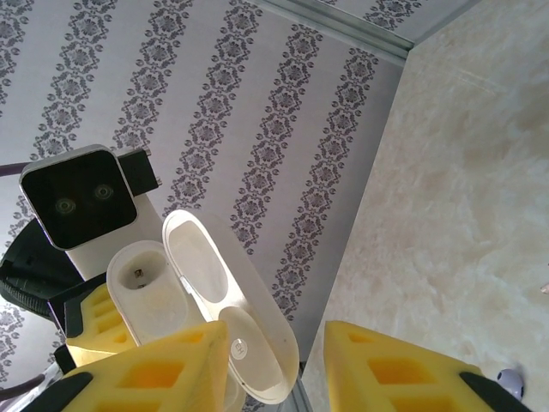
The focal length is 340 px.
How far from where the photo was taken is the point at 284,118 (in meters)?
0.717

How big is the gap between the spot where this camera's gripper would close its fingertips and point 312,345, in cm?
65.4

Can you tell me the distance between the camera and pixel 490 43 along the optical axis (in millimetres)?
431

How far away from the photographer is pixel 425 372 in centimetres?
6.5

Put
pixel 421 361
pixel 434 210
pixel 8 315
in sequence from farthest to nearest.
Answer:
1. pixel 8 315
2. pixel 434 210
3. pixel 421 361

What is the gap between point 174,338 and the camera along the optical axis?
0.079 m

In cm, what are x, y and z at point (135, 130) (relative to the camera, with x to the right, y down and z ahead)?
(-27.9, -16.0, 67.5)

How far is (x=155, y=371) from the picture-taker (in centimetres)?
7.1

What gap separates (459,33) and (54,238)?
1.952 ft

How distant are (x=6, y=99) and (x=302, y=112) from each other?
57.6 centimetres

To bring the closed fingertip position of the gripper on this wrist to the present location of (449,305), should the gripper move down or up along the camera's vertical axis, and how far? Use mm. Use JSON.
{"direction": "down", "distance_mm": 69}

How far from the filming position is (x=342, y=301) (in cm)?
62.4

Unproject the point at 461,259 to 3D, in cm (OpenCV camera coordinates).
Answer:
(20.5, 5.5, 36.9)

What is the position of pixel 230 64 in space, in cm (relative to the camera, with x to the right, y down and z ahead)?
(-9.1, -29.7, 69.0)

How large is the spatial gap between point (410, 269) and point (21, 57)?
2.550ft

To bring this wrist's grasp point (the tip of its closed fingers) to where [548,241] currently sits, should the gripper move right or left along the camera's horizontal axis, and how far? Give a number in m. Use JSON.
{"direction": "right", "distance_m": 0.229}

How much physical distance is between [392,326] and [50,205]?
1.401 ft

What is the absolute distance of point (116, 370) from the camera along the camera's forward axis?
0.214 feet

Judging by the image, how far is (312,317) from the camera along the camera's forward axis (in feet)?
2.511

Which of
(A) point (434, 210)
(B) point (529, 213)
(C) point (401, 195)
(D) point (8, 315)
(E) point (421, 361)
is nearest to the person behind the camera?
(E) point (421, 361)

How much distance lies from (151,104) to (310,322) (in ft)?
1.900

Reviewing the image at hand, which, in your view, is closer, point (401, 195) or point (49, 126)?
point (401, 195)

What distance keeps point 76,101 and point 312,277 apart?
0.605 metres

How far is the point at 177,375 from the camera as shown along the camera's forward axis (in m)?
0.071

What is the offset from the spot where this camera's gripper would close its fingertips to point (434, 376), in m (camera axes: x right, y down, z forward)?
(0.029, -0.004, -0.031)

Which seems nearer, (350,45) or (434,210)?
(434,210)

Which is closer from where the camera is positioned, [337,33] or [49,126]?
[49,126]
